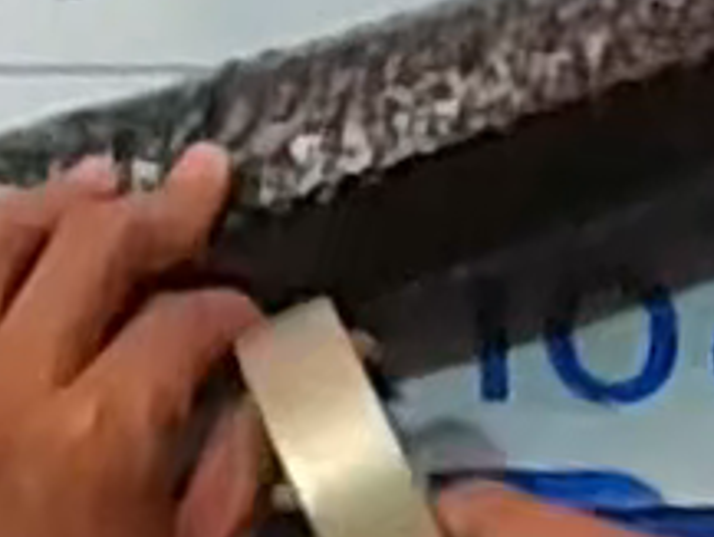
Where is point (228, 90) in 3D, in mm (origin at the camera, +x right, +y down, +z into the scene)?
(-32, -45, 592)

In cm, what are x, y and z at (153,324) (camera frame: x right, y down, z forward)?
(-4.7, 1.3, 53.6)

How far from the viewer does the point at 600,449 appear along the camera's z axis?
648 mm

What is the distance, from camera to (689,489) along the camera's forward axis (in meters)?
0.649

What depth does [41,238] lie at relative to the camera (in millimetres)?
530

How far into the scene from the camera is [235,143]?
58.1cm

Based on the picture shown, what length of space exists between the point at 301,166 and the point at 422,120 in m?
0.032

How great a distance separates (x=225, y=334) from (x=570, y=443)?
14.2 cm

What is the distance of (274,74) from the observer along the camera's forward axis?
59.3 cm

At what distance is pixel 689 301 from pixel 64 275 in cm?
21.0

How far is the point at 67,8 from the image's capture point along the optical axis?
2.152 feet

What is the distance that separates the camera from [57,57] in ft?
2.140

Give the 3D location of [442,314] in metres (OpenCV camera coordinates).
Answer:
(0.023, 0.013, 0.642)

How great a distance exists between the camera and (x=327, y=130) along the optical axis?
58.2 centimetres

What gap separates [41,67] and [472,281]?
0.440ft

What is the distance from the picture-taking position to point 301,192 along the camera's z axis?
0.575 meters
